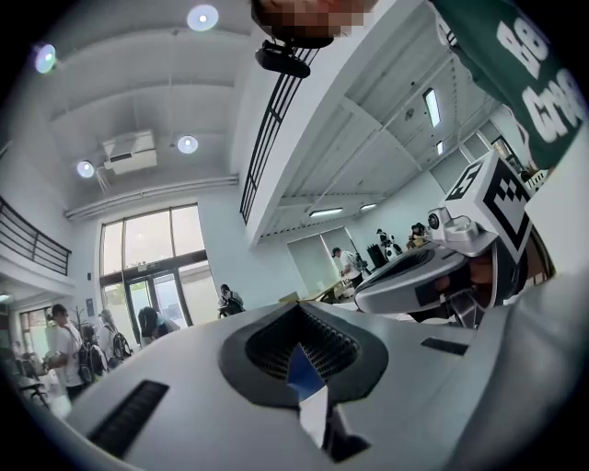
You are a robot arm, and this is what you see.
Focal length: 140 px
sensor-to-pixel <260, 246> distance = 13.0 feet
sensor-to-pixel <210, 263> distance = 10.6 feet
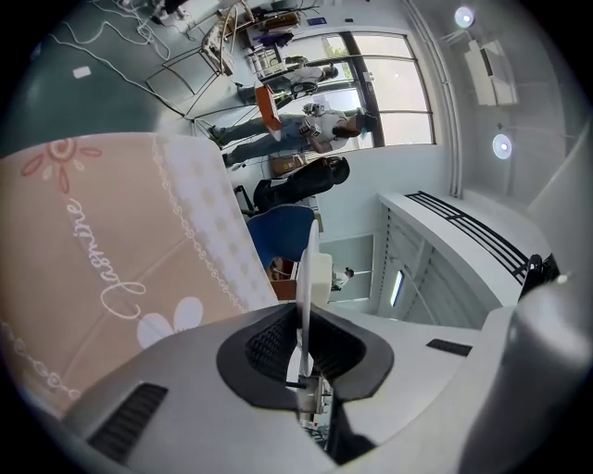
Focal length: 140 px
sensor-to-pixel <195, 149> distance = 0.8 feet
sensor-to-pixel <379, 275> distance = 14.2 feet
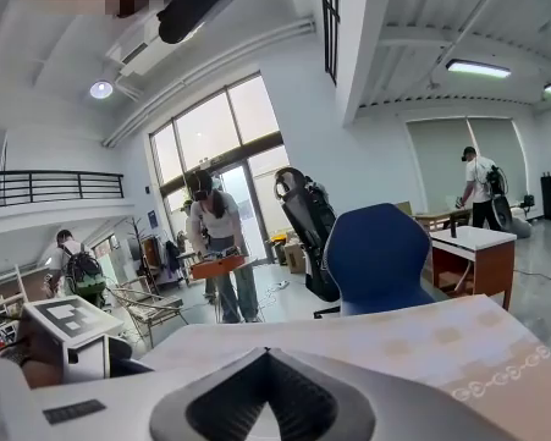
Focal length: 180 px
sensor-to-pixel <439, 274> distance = 4.0 feet
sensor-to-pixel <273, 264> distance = 12.4 feet
